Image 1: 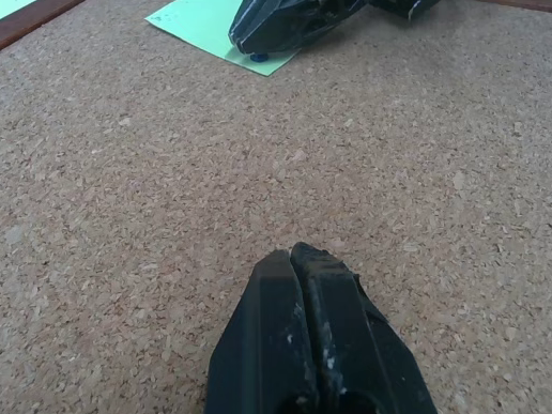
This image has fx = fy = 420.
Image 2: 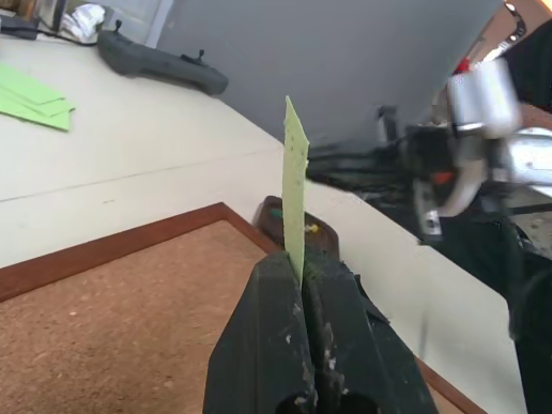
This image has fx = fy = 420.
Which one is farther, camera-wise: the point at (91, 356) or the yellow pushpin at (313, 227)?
The yellow pushpin at (313, 227) is the more distant one.
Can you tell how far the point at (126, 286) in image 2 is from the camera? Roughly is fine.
I'd say 9in.
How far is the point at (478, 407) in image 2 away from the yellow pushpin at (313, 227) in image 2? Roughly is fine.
~9in
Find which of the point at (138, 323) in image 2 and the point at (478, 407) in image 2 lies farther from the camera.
The point at (478, 407) in image 2 is the farther one.
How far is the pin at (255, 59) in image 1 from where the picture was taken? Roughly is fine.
It's 7in away.
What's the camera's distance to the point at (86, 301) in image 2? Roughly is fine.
Looks like 9in.
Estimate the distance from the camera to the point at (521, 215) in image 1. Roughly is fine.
Close to 5in.
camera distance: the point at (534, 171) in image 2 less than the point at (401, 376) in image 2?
no
